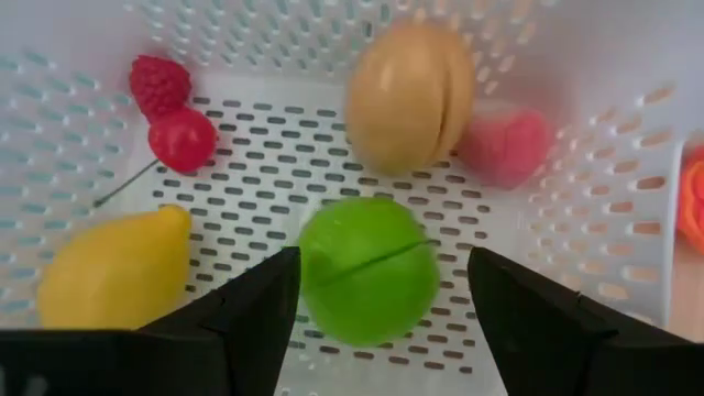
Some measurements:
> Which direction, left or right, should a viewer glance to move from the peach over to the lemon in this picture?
left
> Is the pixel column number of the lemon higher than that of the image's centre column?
no
